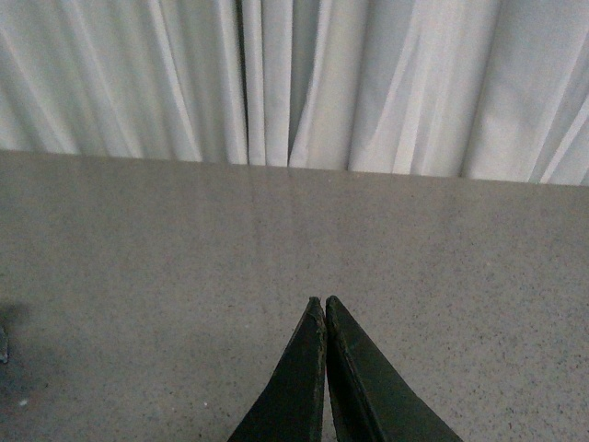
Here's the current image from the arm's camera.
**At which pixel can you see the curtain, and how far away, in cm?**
<295, 79>, 54.7 cm

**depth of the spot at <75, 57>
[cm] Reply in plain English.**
The image puts the spot at <75, 57> at a depth of 61.2 cm.

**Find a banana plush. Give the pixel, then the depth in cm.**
I can't see the banana plush here.

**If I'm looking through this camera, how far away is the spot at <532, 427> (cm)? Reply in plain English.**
The image puts the spot at <532, 427> at a depth of 26.7 cm.

